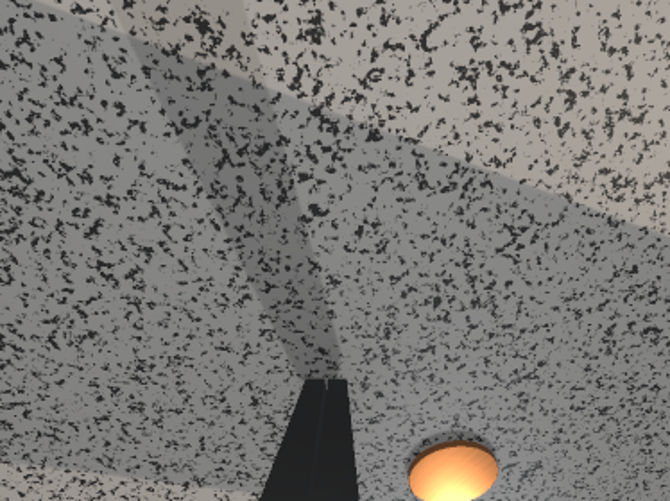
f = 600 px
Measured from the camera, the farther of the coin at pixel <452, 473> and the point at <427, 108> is the coin at pixel <452, 473>.
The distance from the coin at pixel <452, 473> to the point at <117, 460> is 7.8 cm.
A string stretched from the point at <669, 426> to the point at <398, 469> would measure 6.8 cm.
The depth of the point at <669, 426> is 13.7 cm.
